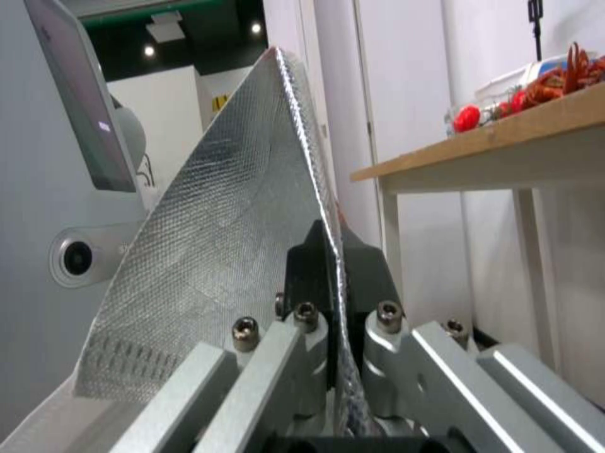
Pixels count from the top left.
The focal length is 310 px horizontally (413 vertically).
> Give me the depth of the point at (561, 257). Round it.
About 38 in.
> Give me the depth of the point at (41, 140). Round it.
About 9 in.
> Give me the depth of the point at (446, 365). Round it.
About 3 in.
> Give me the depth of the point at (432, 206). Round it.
About 56 in.
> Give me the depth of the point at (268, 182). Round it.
About 6 in.
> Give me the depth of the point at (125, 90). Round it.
About 119 in.
